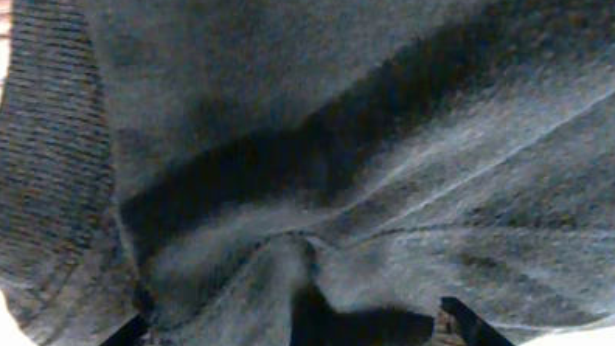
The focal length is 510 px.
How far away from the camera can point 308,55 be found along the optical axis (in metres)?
0.076

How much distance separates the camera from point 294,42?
2.92 inches

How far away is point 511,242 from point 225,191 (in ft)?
0.193

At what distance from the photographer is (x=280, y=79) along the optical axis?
78 millimetres

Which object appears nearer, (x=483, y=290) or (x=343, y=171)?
(x=343, y=171)

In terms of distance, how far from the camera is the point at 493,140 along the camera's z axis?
0.082 metres

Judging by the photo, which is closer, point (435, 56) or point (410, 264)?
point (435, 56)

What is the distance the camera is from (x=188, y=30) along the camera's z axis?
7.2cm

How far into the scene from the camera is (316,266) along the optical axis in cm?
10.3

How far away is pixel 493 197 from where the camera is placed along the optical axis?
0.317 ft

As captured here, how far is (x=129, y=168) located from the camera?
3.30 inches

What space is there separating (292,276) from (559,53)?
0.205 ft

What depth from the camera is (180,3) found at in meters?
0.069

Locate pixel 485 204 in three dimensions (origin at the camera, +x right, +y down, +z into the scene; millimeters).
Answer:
(34, 6, 97)

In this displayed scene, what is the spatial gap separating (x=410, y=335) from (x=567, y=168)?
5.1 centimetres

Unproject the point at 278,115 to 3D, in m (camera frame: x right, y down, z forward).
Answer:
(-0.005, -0.009, 0.082)

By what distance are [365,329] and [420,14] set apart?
7.2 cm

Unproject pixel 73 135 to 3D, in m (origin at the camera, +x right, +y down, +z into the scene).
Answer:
(-0.038, -0.006, 0.082)
